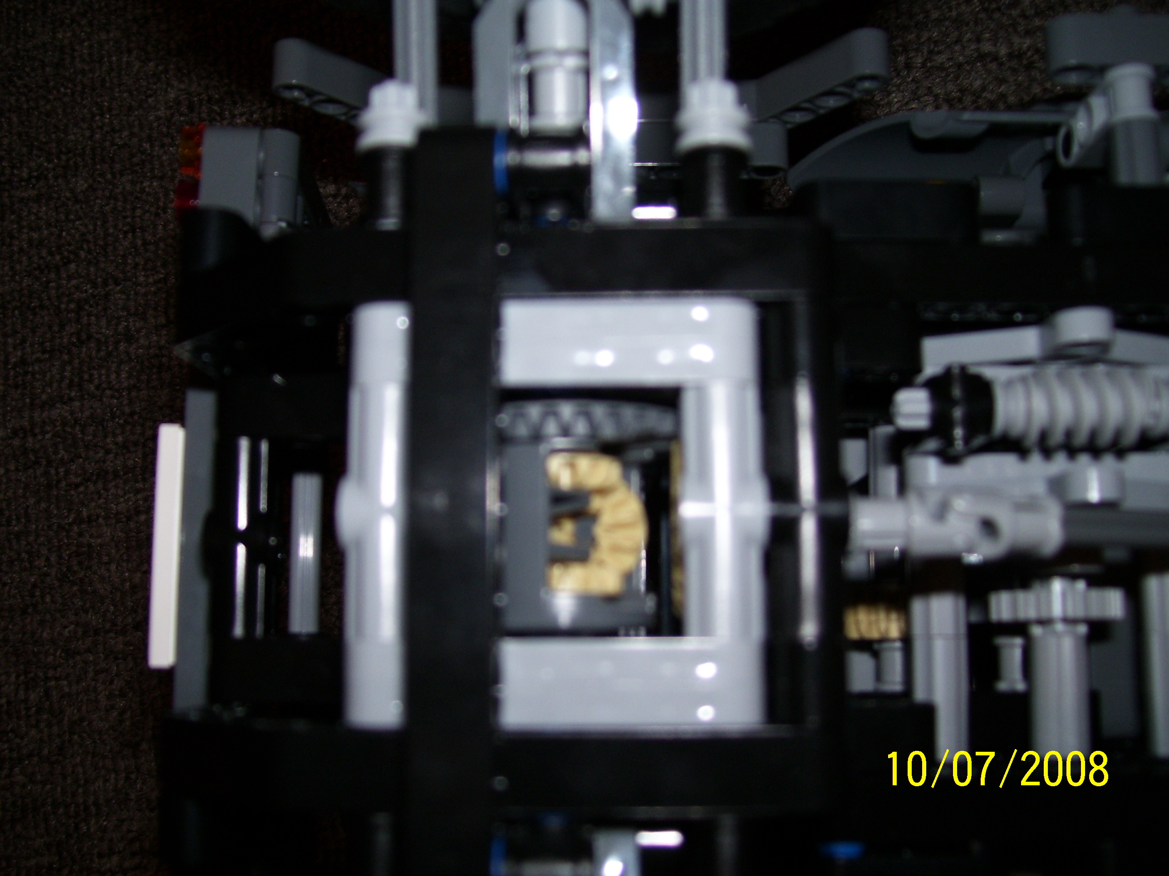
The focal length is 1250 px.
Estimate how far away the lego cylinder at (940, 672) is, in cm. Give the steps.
Endpoints: (939, 591), (942, 753)
Real size ≈ 2.2 cm
Apparent size = √((942 − 939)² + (753 − 591)²) = 162 px
Distance from the camera = focal length × real size / apparent size = 1250 × 2.2 / 162 = 17.0 cm
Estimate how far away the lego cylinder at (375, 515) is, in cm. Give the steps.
Endpoints: (373, 303), (367, 727)
Real size ≈ 4.1 cm
Apparent size = √((373 − 367)² + (727 − 303)²) = 424 px
Distance from the camera = focal length × real size / apparent size = 1250 × 4.1 / 424 = 12.1 cm
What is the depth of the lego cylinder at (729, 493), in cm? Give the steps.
Endpoints: (723, 378), (723, 637)
Real size ≈ 2.5 cm
Apparent size = 637 − 378 = 259 px
Distance from the camera = focal length × real size / apparent size = 1250 × 2.5 / 259 = 12.1 cm
